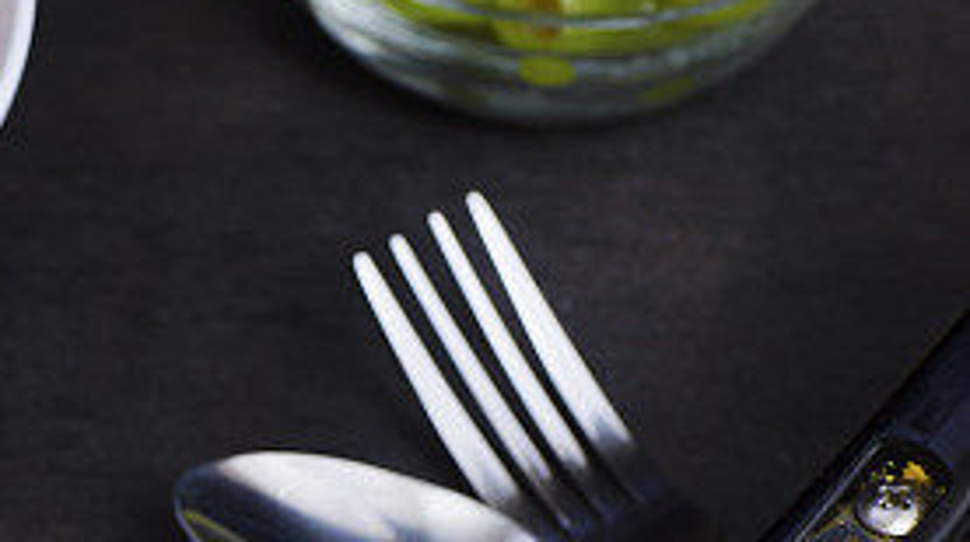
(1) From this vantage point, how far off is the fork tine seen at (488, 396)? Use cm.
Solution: 60.9
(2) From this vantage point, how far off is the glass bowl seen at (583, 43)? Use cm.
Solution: 64.3
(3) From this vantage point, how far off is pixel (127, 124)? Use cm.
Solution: 66.7
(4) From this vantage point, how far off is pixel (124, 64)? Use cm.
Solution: 67.7
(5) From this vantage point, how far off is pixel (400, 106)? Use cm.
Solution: 66.9
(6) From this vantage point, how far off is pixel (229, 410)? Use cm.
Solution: 62.2
